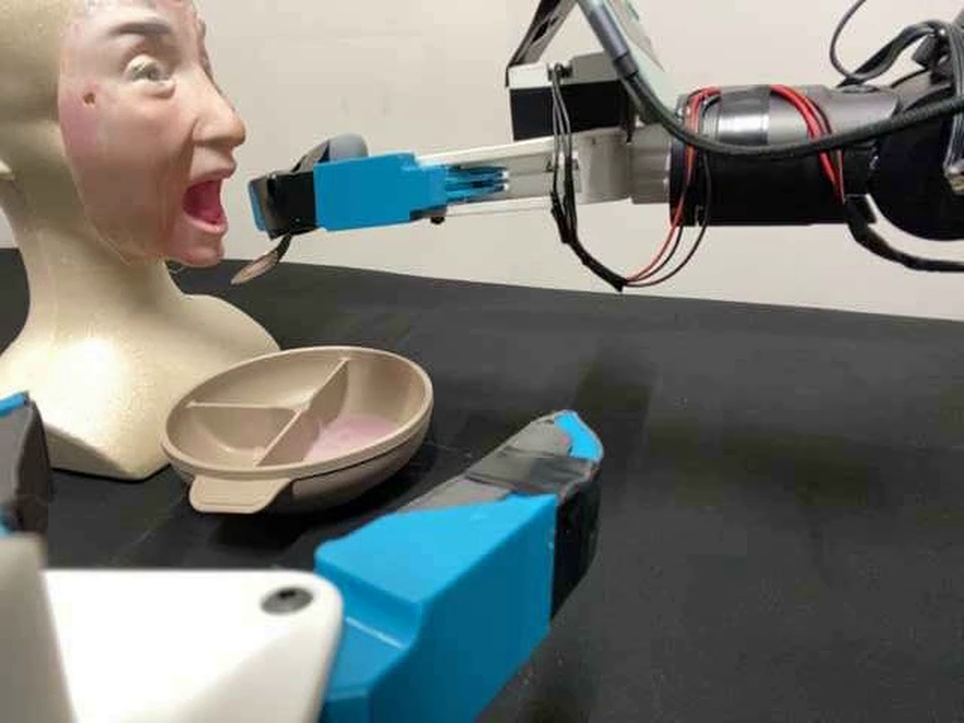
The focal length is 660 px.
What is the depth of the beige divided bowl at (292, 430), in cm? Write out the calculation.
Real size ≈ 15.0 cm
Opposite edges: (165, 450), (432, 409)
Apparent size = √((432 - 165)² + (450 - 409)²) = 270 px
Depth = focal length × real size / apparent size = 660 × 15.0 / 270 = 36.7 cm
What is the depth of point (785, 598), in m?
0.32
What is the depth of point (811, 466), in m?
0.41
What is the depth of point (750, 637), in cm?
30.6
